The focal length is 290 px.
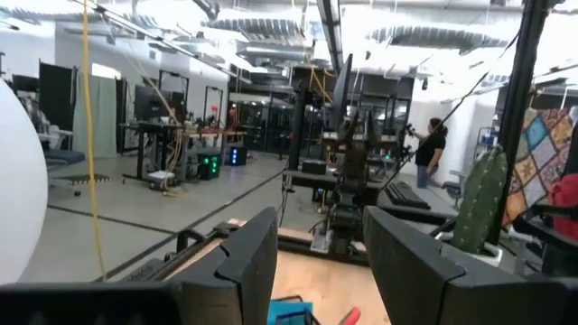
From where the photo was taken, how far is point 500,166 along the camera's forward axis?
599 mm

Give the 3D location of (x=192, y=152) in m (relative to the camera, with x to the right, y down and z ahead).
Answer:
(-1.718, -0.235, 5.091)

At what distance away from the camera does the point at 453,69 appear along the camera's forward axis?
494.9cm

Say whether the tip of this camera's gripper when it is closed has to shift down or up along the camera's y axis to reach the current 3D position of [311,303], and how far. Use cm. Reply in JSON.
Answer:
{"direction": "down", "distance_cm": 20.3}

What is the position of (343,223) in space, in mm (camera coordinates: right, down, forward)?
(144, 159, 807)

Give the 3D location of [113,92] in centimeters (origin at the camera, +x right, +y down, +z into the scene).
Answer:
(-319.7, -131.3, 520.7)

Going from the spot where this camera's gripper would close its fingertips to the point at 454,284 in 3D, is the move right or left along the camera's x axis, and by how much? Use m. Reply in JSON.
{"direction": "right", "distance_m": 0.021}

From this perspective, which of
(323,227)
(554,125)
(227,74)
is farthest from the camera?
(227,74)

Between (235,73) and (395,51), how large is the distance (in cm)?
293.5

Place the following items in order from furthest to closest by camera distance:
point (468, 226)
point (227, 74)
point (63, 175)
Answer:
point (227, 74) → point (63, 175) → point (468, 226)

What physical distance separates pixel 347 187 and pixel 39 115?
4303 mm

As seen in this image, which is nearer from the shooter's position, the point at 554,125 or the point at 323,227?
the point at 323,227

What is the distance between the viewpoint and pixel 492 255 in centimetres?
63.0

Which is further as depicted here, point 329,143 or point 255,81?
point 255,81

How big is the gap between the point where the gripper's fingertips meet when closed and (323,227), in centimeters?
88.5

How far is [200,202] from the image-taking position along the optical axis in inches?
153.45

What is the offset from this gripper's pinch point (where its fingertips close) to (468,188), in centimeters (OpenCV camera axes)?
(38.1, 3.1, 53.3)

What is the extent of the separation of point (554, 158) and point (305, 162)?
3530mm

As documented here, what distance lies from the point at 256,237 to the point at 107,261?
2625mm

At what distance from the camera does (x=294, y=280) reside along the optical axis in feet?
2.237

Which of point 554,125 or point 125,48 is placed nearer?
point 554,125

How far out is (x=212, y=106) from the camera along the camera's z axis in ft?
18.416

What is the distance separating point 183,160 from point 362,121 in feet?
14.580

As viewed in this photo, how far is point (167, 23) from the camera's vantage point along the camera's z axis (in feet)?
15.934

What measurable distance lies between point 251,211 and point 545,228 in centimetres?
325.4

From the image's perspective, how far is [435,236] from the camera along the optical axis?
2.417ft

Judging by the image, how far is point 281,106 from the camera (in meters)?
5.780
